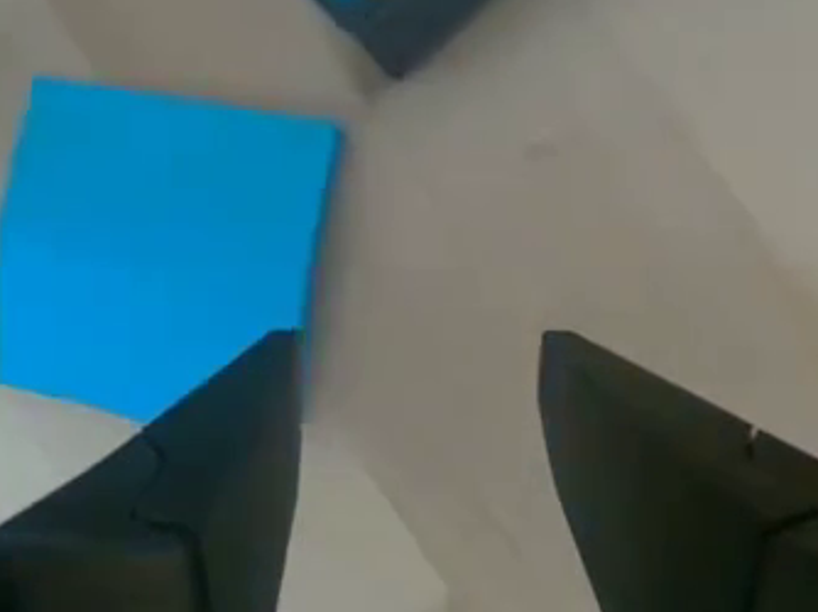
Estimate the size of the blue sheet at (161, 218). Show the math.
Actual size ≈ 7.4 cm
Endpoints: (121, 415), (187, 98)
Size in pixels = √((187 - 121)² + (415 - 98)²) = 324 px
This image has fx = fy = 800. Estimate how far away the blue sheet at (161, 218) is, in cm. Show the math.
Depth = focal length × actual size / size in pixels = 800 × 7.4 / 324 = 18.3 cm
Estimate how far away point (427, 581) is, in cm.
17.4
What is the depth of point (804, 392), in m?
0.154
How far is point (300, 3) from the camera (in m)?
0.173
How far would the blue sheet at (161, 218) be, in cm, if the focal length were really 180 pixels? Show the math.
Depth = focal length × actual size / size in pixels = 180 × 7.4 / 324 = 4.1 cm
